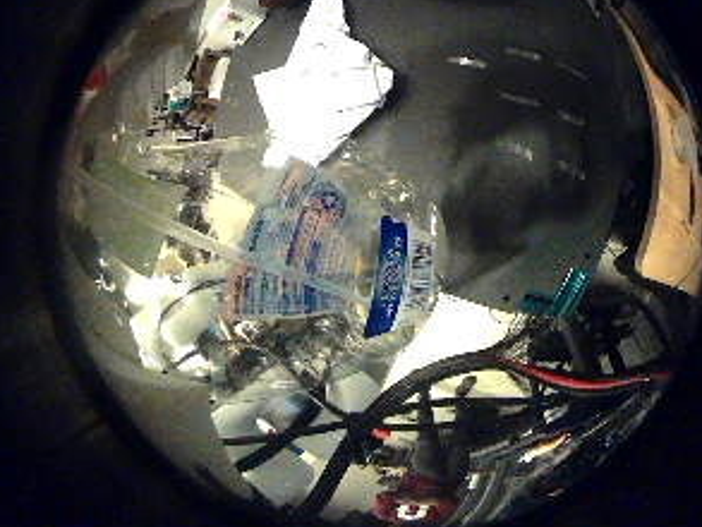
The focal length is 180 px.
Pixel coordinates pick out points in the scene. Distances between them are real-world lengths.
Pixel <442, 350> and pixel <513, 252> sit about 154.5 cm from each other.
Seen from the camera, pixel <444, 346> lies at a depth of 135.5 cm.
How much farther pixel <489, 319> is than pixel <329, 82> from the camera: 89.7 cm.
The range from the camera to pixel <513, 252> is 16.9 cm.
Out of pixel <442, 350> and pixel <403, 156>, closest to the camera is pixel <403, 156>.
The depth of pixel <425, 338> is 142.4 cm.
